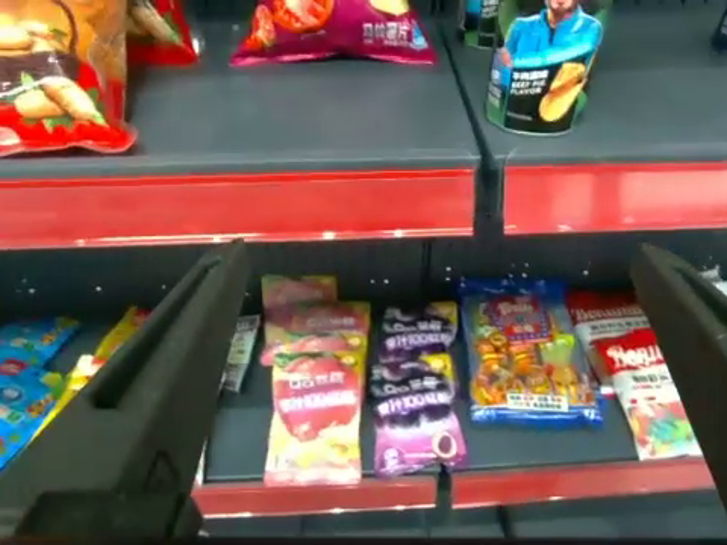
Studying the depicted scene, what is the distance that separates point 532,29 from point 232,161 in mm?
187

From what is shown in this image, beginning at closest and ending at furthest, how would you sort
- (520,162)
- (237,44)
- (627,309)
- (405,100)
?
1. (520,162)
2. (405,100)
3. (237,44)
4. (627,309)

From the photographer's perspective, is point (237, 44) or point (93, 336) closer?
point (237, 44)

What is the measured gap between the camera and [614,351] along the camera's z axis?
620 mm

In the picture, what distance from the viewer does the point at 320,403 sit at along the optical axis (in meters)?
0.609

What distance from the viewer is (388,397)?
2.055 feet

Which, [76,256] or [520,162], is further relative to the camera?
[76,256]

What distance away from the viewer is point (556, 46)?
27.2 cm

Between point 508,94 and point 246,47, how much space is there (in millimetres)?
228

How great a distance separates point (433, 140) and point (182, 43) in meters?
0.250

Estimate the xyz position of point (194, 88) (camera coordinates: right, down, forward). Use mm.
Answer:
(-126, -139, 385)

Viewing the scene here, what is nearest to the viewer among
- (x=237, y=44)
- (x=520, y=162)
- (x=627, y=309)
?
(x=520, y=162)

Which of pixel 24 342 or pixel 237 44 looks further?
pixel 24 342

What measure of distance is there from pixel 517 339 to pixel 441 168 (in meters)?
0.425

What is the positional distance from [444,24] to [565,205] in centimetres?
27.5

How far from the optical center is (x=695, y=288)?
0.100 m

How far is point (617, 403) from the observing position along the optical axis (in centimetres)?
60.3

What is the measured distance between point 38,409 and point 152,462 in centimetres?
70.0

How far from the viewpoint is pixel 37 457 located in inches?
2.86

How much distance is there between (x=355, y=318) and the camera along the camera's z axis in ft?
2.366

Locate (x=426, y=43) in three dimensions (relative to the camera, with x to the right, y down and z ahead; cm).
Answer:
(5.3, -18.9, 40.5)

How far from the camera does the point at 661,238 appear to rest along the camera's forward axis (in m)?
0.703

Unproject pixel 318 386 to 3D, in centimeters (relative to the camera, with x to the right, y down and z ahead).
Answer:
(-5.4, 14.4, 62.1)
